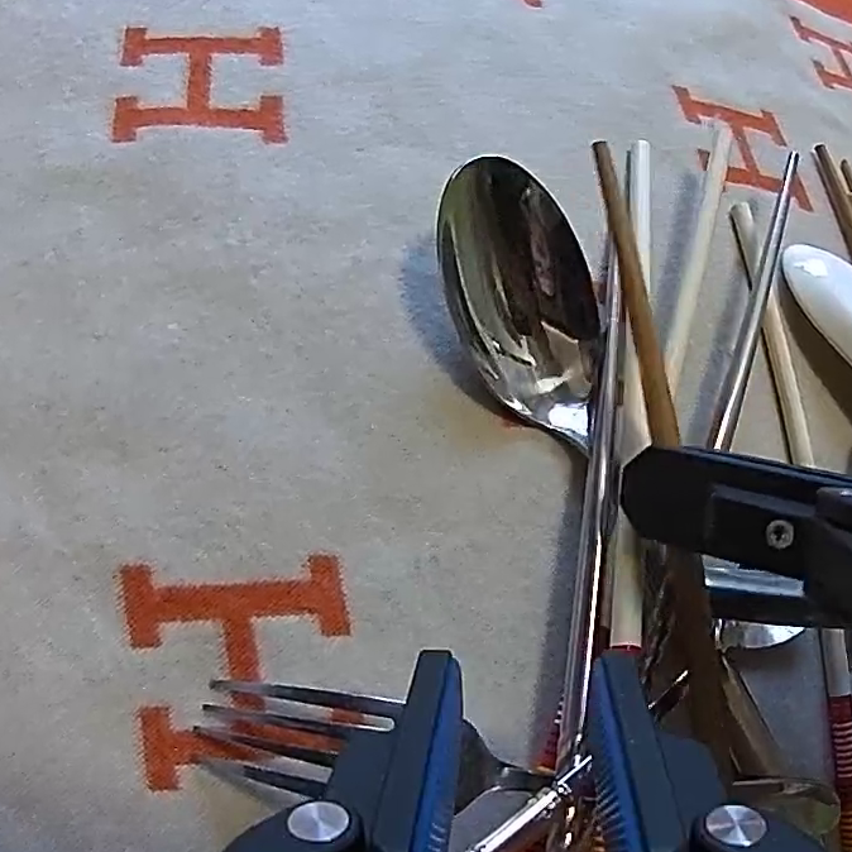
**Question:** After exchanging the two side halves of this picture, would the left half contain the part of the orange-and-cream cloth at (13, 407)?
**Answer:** no

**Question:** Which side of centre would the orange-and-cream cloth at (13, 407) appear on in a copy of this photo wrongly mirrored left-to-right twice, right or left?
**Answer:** left

